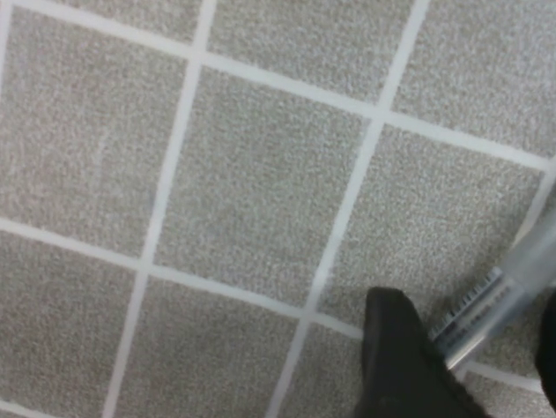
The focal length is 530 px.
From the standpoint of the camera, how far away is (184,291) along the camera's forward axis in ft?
0.400

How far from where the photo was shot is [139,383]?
12.9 cm

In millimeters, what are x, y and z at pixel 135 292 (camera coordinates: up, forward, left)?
(-19, 123, 33)

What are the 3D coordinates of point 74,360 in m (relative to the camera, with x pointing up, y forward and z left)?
(-0.037, 0.129, 0.049)

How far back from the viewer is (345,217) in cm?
11.5

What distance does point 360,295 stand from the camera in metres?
0.108

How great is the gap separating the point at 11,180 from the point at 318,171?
0.219 feet

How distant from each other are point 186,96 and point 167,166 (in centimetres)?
1.5

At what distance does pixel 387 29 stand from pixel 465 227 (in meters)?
0.044

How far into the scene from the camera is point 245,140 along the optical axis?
0.112 m

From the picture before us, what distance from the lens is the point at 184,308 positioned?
0.123m

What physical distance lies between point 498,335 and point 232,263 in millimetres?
62

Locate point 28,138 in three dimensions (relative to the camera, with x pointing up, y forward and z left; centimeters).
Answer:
(1.5, 11.4, 5.3)

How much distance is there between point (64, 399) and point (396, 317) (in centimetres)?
8.6

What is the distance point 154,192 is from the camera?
116 millimetres

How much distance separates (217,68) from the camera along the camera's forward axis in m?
0.108

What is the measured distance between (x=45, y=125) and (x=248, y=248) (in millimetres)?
50

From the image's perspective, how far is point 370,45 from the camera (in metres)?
0.105
